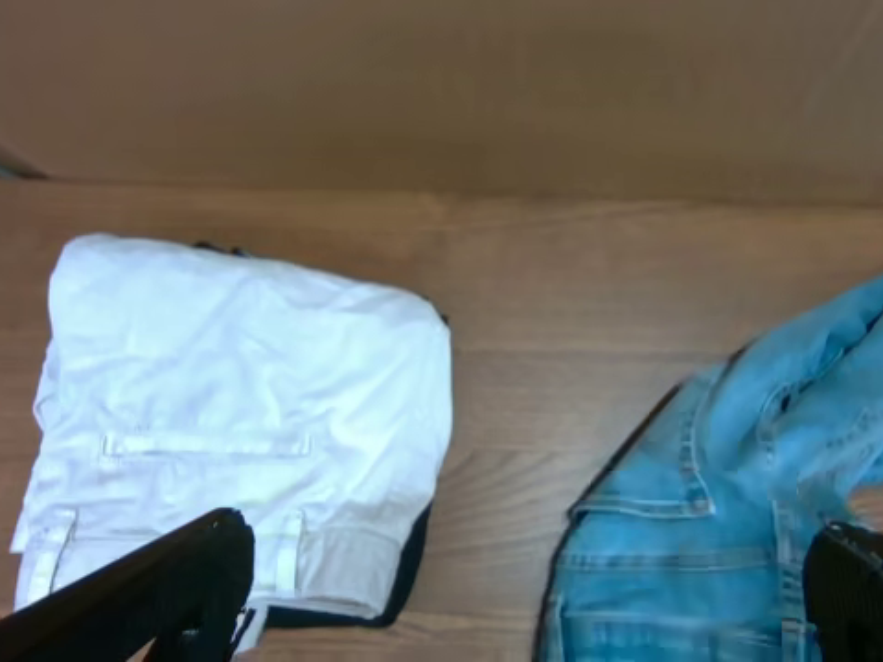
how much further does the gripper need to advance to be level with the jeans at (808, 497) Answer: 25.3 centimeters
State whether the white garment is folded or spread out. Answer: The white garment is folded into a compact, roughly rectangular shape.
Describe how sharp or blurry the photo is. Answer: The photo is somewhat soft and blurry overall, without crisp fine detail.
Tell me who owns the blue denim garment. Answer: The photo can't show who owns the blue denim garment, so I can't tell.
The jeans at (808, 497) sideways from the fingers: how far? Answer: Right: 19.3 centimeters
